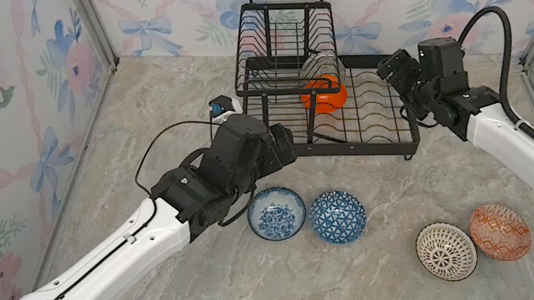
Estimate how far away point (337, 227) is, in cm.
91.1
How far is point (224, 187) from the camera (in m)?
0.574
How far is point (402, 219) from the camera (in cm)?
93.4
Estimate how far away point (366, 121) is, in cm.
108.2
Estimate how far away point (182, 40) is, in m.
1.211
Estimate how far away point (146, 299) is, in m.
0.833
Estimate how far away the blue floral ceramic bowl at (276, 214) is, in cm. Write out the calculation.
True size ≈ 11.7 cm
Edge pixels: (256, 234), (297, 194)
Apparent size = √((297 - 256)² + (234 - 194)²) = 57 px
Focal length ≈ 440 px
Distance from the camera = focal length · true size / apparent size = 440 · 11.7 / 57 = 90.3 cm
